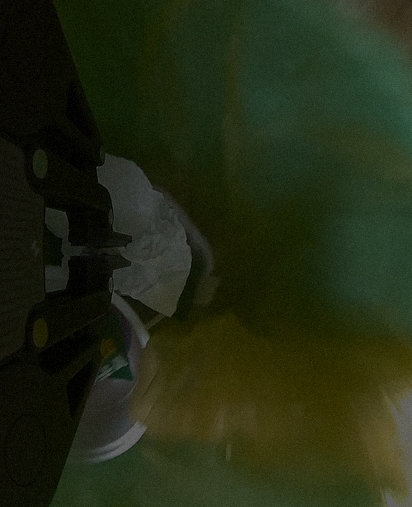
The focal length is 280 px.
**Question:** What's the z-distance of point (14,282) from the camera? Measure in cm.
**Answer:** Estimated at 4.3 centimetres.

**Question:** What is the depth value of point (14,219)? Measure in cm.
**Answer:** About 4.3 centimetres from the camera.

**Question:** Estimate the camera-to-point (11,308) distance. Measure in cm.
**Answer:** I'd say 4.2 centimetres.

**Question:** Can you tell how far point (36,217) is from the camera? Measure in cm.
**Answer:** I'd say 5.1 centimetres.

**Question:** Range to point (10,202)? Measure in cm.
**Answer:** Around 4.1 centimetres.

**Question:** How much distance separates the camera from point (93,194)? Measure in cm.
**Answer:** 7.7 centimetres or so.

